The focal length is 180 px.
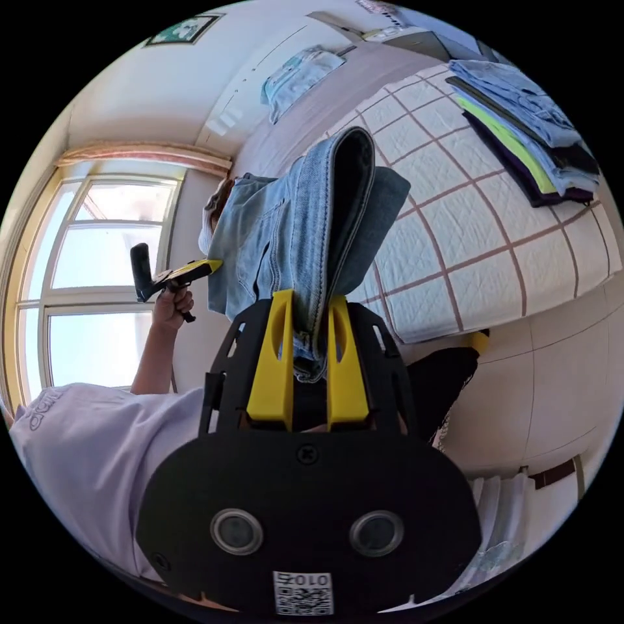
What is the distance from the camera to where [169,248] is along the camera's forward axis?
1362 mm

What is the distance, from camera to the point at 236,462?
41 mm

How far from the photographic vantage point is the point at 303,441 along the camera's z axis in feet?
0.16

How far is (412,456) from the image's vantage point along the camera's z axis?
0.139 feet

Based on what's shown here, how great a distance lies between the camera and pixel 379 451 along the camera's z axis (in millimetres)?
45

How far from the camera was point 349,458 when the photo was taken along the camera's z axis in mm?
44

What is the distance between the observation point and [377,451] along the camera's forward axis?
45 millimetres

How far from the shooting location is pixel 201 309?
5.101ft
